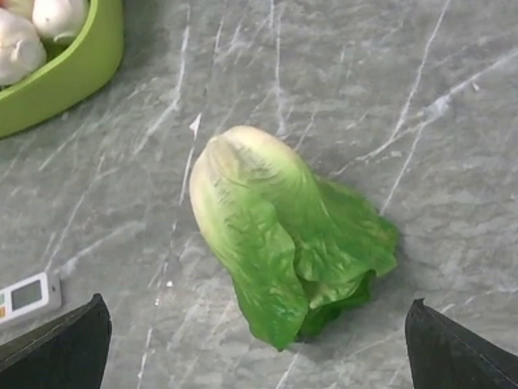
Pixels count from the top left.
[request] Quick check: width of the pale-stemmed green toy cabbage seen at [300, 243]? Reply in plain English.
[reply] Approximately 120 millimetres.
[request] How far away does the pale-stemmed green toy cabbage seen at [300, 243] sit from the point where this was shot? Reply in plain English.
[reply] I'd say 345 millimetres.
